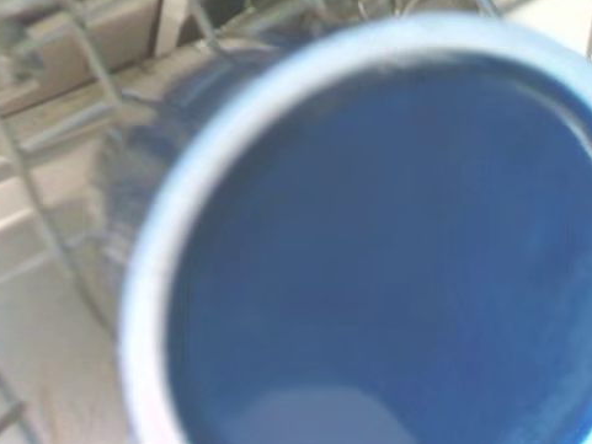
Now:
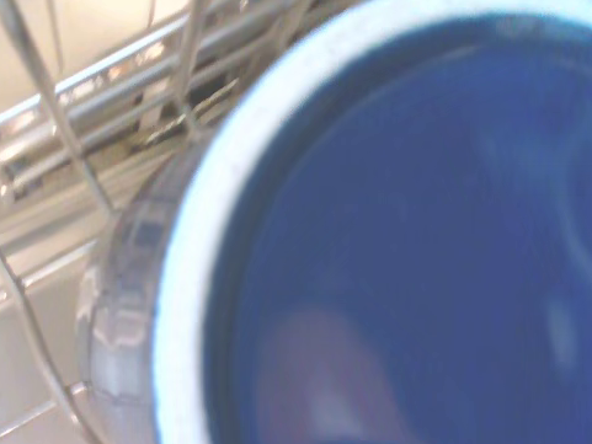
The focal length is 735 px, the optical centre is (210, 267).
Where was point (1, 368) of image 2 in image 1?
[20, 279]
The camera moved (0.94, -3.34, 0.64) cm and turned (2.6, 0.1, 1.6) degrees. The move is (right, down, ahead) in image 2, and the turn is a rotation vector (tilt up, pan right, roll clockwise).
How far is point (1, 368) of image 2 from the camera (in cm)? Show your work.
Same point in image 1: (20, 279)
Lens distortion: small
With the camera's turn undone = (20, 279) rotated by (-2.6, -0.1, -1.6) degrees = (19, 318)
Disparity in y = 318 - 368 = -50 px
Pixels from centre = 318 - 267 = 51 px
Depth = (focal length · move down - pixels from centre · move ahead) / disparity = (735 · (-3.34) - 51 · 0.64) / (-50) = (-2454.9 - 32.64) / (-50) = -2487.54 / (-50) = 49.8 cm
